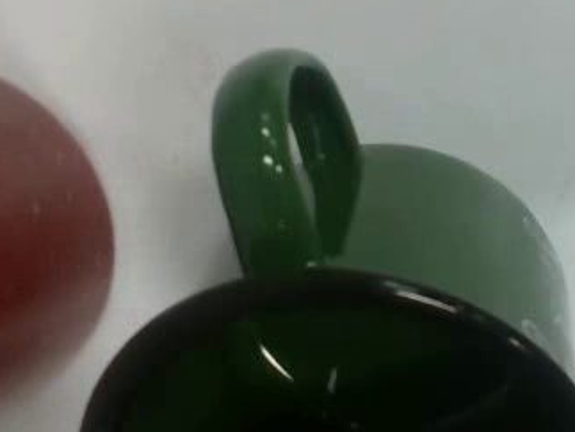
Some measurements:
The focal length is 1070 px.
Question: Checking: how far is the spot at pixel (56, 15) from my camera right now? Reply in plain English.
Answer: Roughly 288mm.

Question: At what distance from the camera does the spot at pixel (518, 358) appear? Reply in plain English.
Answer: The depth is 146mm.

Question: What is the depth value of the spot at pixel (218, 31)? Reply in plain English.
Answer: Roughly 278mm from the viewpoint.

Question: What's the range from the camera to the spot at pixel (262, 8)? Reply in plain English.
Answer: I'd say 275mm.

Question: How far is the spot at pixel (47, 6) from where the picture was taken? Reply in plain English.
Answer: Maybe 288mm.

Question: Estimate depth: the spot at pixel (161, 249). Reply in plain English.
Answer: About 293mm from the camera.

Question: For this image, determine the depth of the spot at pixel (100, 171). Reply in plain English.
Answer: The camera is 293mm from the spot at pixel (100, 171).

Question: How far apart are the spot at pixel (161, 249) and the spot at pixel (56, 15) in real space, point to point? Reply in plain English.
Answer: Estimated: 66mm.

